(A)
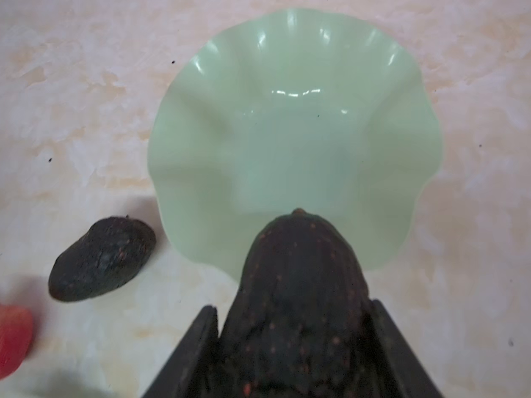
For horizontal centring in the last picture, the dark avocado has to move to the right.
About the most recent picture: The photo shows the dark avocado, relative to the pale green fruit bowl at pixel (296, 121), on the left.
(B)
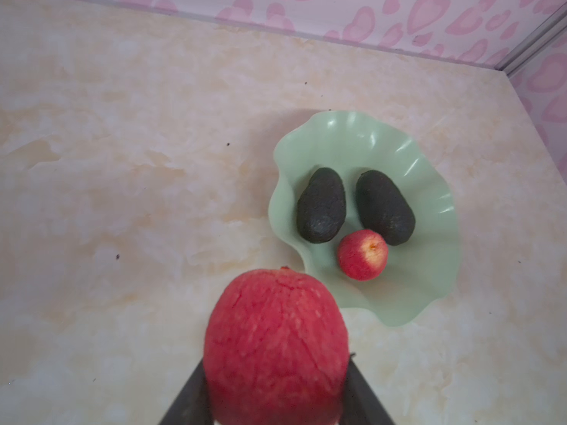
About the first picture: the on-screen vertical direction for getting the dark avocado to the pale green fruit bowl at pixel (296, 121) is up
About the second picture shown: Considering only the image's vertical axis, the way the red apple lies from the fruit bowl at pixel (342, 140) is down.
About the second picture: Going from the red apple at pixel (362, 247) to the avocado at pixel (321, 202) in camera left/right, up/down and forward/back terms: 4.2 centimetres left, 4.3 centimetres up and 0.2 centimetres forward.
